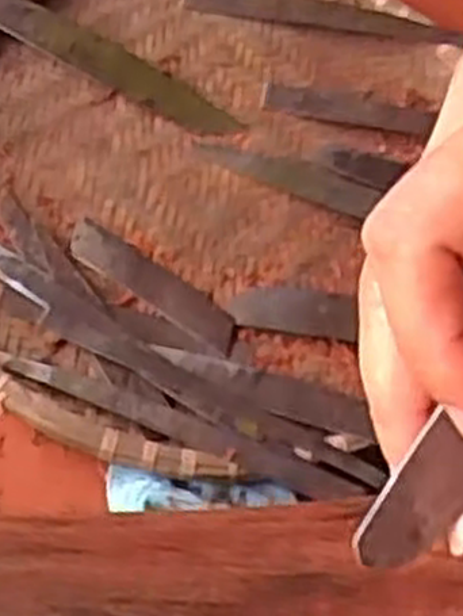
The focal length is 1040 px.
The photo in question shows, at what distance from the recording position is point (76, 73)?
60.0 cm

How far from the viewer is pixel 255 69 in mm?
615

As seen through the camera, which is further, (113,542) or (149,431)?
(149,431)

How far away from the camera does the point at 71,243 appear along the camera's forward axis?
54.7 cm

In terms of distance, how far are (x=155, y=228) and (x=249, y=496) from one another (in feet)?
0.499

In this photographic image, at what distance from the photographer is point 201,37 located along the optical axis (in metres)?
0.624

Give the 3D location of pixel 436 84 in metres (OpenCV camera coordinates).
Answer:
(0.124, -0.135, 0.623)

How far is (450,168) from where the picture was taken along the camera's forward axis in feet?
0.637

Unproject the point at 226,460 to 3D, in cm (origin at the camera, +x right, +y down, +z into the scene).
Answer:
(-0.3, 6.6, 47.3)

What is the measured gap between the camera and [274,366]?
53.0 centimetres

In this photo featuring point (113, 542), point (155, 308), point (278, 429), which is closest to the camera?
point (113, 542)

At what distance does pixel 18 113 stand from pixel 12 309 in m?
0.131

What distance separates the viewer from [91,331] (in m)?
0.511

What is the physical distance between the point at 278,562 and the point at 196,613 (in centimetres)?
2.6

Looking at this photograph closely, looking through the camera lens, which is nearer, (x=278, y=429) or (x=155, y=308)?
(x=278, y=429)

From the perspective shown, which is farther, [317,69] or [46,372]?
[317,69]

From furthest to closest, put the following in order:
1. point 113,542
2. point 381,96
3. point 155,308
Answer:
point 381,96 → point 155,308 → point 113,542

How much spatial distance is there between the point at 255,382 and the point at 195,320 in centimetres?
4.8

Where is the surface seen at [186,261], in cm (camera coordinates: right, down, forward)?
(-2.4, -2.5, 54.9)

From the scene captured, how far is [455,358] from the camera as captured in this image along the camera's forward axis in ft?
0.644

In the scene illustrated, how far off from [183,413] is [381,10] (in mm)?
292

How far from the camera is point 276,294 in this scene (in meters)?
0.542

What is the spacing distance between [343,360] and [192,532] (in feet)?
0.855
